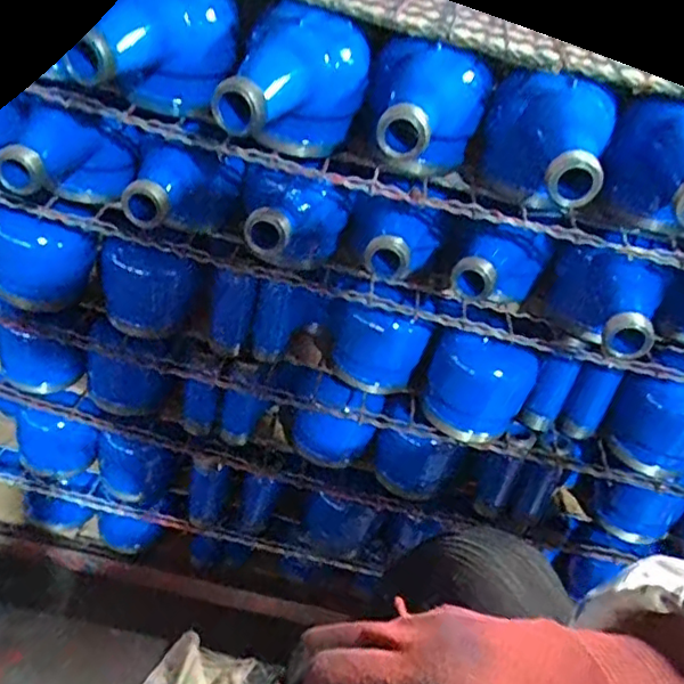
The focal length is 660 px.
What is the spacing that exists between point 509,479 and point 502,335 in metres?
0.19

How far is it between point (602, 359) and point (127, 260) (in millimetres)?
400

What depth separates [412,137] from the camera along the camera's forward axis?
1.265ft

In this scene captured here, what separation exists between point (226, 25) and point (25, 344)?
1.222 ft

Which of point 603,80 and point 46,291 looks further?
point 46,291

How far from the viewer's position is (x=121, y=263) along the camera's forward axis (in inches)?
22.20

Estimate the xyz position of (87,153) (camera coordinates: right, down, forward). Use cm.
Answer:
(-19.3, -14.3, 50.3)

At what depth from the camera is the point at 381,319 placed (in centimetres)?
55.1

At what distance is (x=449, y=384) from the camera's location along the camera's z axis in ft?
1.80

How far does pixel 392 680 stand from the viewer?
0.712 feet

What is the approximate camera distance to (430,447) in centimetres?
62.0

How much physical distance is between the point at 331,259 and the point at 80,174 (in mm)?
207

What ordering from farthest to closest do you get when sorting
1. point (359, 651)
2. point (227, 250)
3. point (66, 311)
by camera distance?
1. point (66, 311)
2. point (227, 250)
3. point (359, 651)

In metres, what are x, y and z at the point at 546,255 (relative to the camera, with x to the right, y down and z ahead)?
(0.161, -0.068, 0.521)

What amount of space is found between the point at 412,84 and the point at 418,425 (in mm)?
278

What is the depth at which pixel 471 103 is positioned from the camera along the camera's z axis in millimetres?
447

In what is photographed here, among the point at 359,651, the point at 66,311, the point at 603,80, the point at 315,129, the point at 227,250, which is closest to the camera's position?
the point at 359,651

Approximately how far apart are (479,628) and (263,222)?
0.30 meters

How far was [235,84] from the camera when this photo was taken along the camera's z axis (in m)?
0.37

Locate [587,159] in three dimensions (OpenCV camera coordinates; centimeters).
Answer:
(14.6, -10.9, 39.4)

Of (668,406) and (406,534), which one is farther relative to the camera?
(406,534)

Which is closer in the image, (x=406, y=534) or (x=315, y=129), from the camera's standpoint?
(x=315, y=129)

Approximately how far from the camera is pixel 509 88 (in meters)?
0.43
